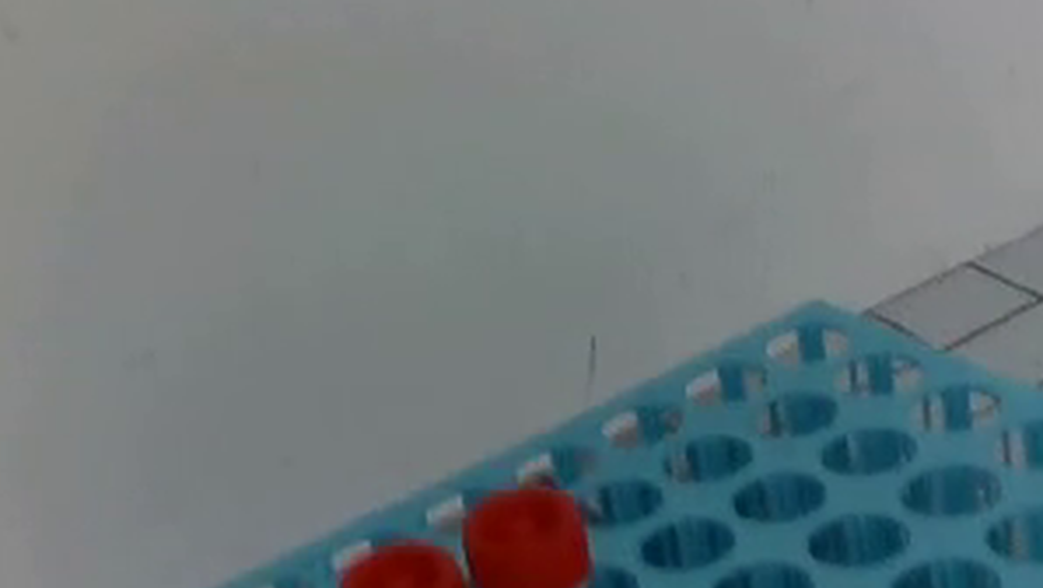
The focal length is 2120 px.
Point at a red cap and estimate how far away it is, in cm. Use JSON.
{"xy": [530, 530], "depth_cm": 51.9}
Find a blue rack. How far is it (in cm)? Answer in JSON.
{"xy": [873, 544], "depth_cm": 58.8}
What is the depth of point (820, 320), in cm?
68.7
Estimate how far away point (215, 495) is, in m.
0.690
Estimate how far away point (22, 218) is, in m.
0.626
